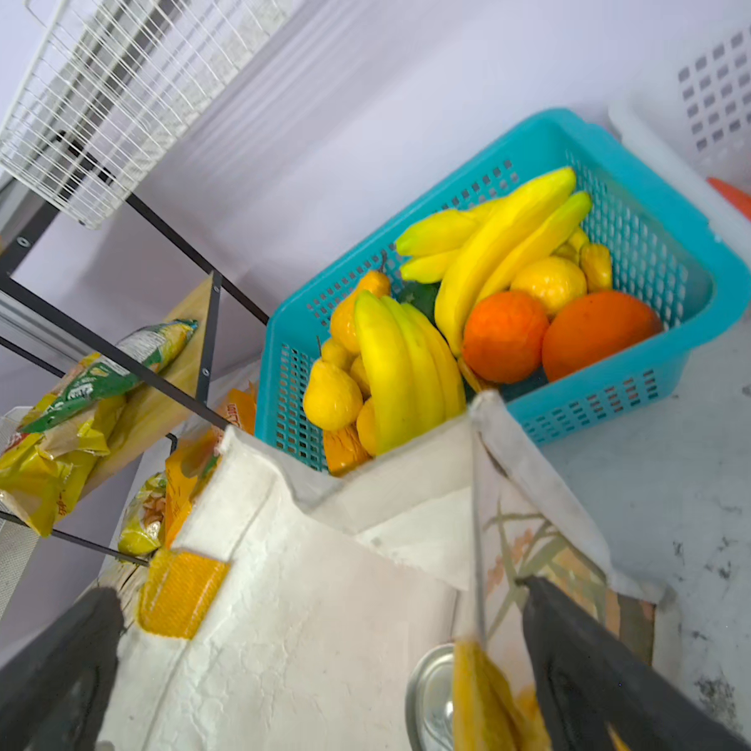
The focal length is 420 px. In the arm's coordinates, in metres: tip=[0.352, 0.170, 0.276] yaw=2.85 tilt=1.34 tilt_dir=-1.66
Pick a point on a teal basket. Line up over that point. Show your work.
Teal basket: pixel (679, 270)
Where the gripper would land: (614, 735)
Error right in the image: about 0.143 m
Error up in the image: about 0.175 m
Image right, in the arm's axes = (cos(yaw), sin(yaw)) = (cos(2.85), sin(2.85)) = (-0.958, 0.287)
Image up, in the arm's axes = (-sin(yaw), cos(yaw)) = (-0.287, -0.958)
Move = error right * image right + error up * image up = 0.143 * (-0.958, 0.287) + 0.175 * (-0.287, -0.958) = (-0.187, -0.127) m
Goal = tip + move = (0.352, 0.170) + (-0.187, -0.127) = (0.165, 0.043) m
Distance to move = sqrt((-0.187)^2 + (-0.127)^2) = 0.226 m
Lined up already (within 0.02 m)? 0.226 >= 0.02, so no
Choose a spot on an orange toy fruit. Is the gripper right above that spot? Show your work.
Orange toy fruit: pixel (604, 321)
Where the gripper would land: (614, 735)
Error right in the image: about 0.100 m (as if seen from straight overhead; perspective puts the point's pixel left of the landing spot)
Error up in the image: about 0.181 m
Image right, in the arm's axes = (cos(yaw), sin(yaw)) = (cos(2.85), sin(2.85)) = (-0.958, 0.287)
Image up, in the arm's axes = (-sin(yaw), cos(yaw)) = (-0.287, -0.958)
Move = error right * image right + error up * image up = 0.100 * (-0.958, 0.287) + 0.181 * (-0.287, -0.958) = (-0.148, -0.145) m
Goal = tip + move = (0.352, 0.170) + (-0.148, -0.145) = (0.204, 0.025) m
Distance to move = sqrt((-0.148)^2 + (-0.145)^2) = 0.207 m
Lined up (within 0.02 m)? 0.207 >= 0.02, so no
